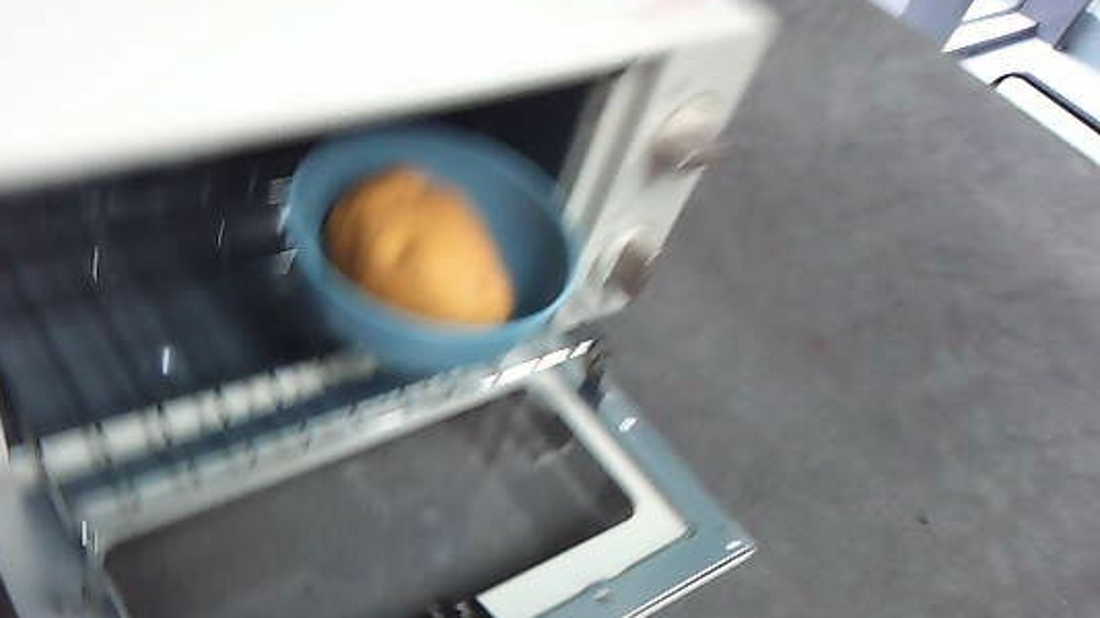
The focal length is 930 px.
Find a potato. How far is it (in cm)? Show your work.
Pixel: (406, 233)
Endpoints: (337, 204), (514, 292)
Apparent size = √((514 - 337)² + (292 - 204)²) = 198 px
Physical size ≈ 8.4 cm
Depth = focal length × physical size / apparent size = 930 × 8.4 / 198 = 39.5 cm
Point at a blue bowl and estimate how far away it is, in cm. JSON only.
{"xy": [511, 192], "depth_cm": 42.4}
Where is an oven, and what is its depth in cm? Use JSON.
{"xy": [219, 501], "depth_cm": 43.6}
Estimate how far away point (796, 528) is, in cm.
51.1
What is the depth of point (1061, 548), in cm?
54.6
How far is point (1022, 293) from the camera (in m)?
0.698
